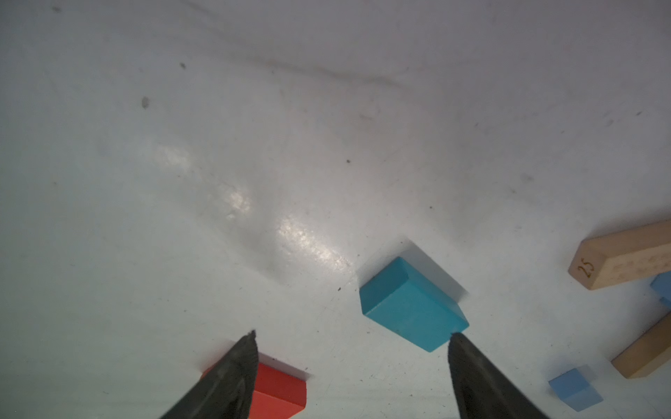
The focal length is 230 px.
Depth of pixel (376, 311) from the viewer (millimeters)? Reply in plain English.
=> 117mm.
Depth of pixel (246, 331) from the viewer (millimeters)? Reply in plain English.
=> 132mm.
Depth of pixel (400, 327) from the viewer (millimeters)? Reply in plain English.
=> 127mm.
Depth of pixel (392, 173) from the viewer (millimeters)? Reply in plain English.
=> 94mm.
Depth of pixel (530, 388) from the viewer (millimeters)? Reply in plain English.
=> 235mm.
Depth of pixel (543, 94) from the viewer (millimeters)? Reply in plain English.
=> 86mm.
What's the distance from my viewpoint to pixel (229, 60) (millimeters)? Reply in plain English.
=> Roughly 68mm from the viewpoint.
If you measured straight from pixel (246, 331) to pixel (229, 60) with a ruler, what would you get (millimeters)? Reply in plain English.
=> Roughly 124mm.
